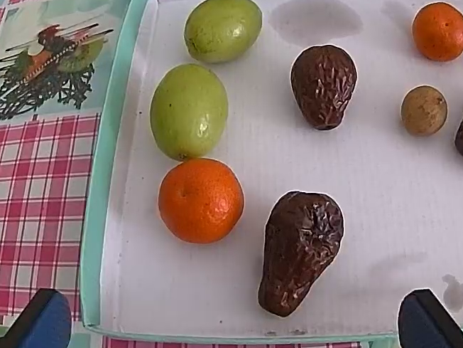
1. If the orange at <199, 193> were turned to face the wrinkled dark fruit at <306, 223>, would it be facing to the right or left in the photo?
right
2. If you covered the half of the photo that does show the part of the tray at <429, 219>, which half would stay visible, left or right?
left
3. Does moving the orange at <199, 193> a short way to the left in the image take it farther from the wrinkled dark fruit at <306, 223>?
yes
